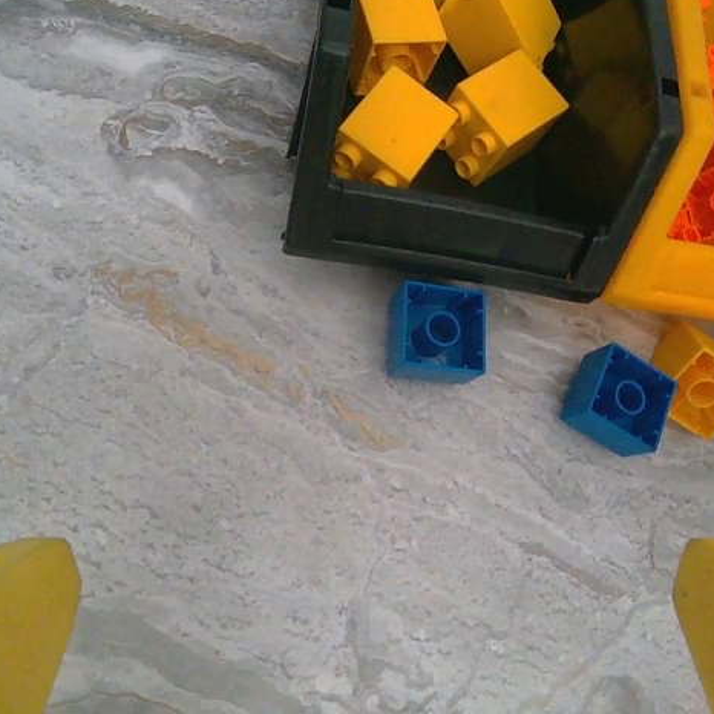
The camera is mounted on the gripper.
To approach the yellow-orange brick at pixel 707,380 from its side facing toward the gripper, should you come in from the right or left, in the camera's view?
Left.
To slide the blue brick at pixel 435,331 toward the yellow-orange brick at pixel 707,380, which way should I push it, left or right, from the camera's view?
Right.
